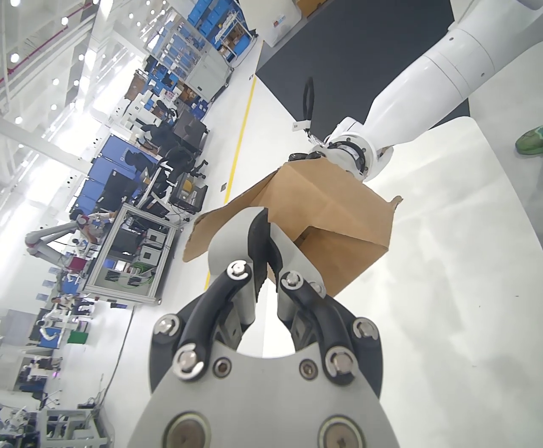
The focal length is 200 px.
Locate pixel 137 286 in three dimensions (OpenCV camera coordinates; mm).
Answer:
(-1713, 804, 2673)

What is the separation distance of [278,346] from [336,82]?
3.522ft

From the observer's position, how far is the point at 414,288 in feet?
1.26

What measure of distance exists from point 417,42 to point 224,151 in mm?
2907

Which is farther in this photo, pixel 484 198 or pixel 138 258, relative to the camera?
pixel 138 258

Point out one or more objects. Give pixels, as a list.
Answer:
- carton [335, 211]

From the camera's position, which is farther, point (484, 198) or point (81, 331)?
point (81, 331)

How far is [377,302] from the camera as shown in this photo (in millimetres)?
422

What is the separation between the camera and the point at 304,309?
0.08m

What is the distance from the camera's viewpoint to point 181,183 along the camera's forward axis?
290.7 cm

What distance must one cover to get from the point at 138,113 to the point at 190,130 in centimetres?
100.7

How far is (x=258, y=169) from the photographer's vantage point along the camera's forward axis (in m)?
2.32

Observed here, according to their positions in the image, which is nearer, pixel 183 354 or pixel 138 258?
pixel 183 354

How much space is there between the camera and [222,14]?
5.08 metres

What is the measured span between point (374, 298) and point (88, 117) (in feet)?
30.00

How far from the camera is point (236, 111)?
12.062 ft

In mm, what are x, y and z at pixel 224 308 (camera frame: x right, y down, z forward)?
(-17, 34, 84)

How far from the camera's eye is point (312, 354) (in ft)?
0.22
